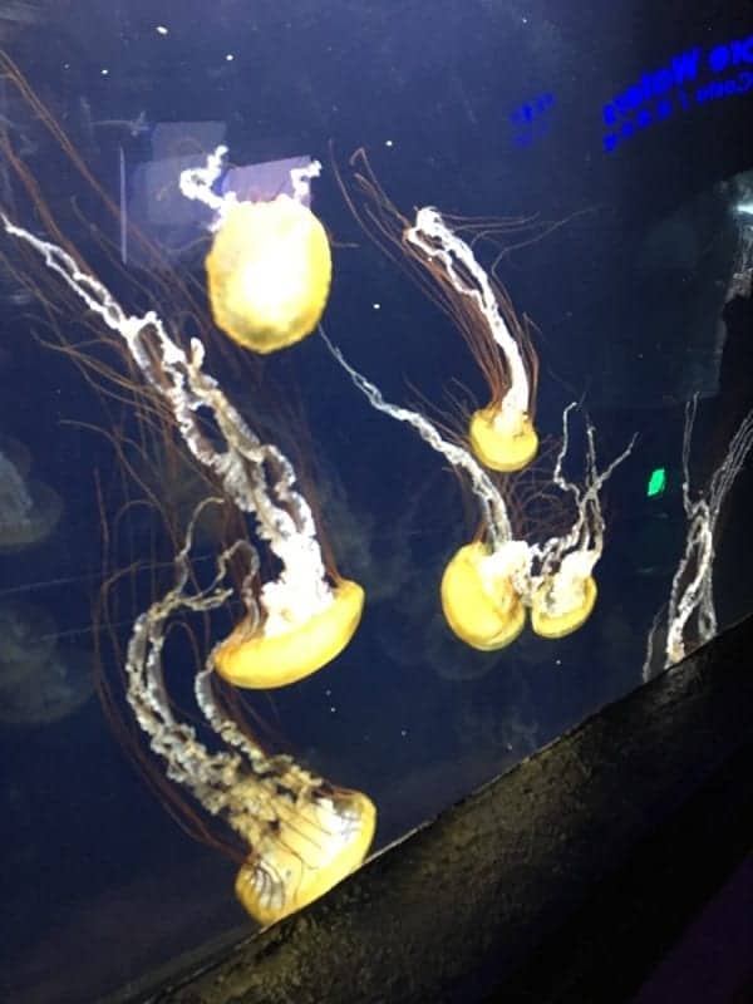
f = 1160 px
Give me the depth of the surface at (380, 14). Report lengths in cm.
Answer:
Approximately 114.1 cm.
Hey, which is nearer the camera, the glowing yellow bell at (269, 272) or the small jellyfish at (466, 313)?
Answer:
The glowing yellow bell.
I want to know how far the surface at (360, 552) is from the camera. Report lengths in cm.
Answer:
I'd estimate 124.6 cm.
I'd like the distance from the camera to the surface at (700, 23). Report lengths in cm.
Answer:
Approximately 145.9 cm.
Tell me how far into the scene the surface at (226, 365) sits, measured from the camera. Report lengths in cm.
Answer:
110.0 cm or so.
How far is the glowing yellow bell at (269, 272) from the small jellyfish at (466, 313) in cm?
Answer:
Straight line: 27.3 cm.
